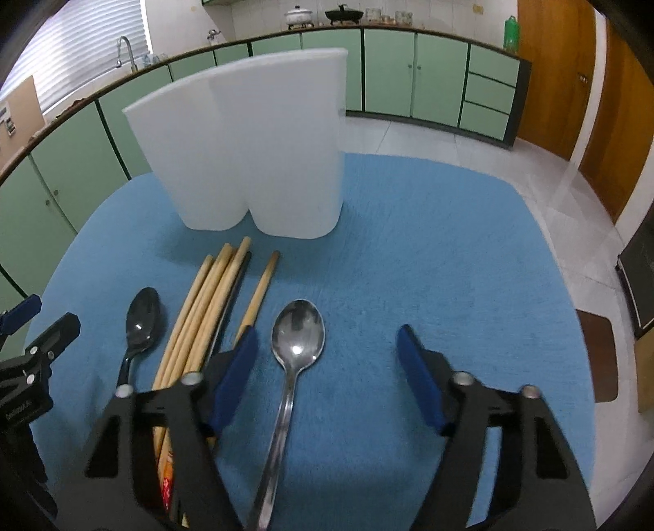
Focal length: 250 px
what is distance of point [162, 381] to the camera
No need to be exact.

11 cm

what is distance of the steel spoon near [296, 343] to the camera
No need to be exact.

12 cm

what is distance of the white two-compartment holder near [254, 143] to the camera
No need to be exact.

13 cm

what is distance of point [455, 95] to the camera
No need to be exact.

127 cm

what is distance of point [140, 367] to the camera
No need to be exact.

12 cm

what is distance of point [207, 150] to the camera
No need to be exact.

14 cm

